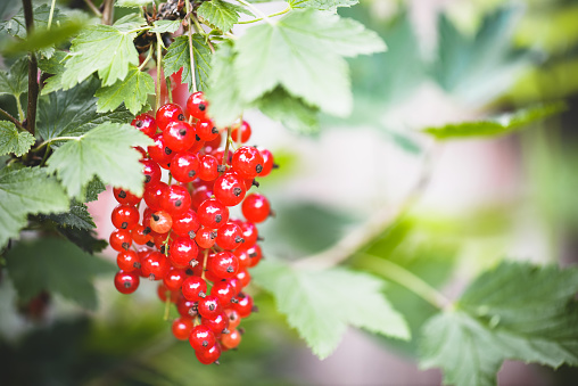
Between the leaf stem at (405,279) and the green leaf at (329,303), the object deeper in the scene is the leaf stem.
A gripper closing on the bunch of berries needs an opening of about 41 mm.
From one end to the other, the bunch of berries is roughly 69 mm.
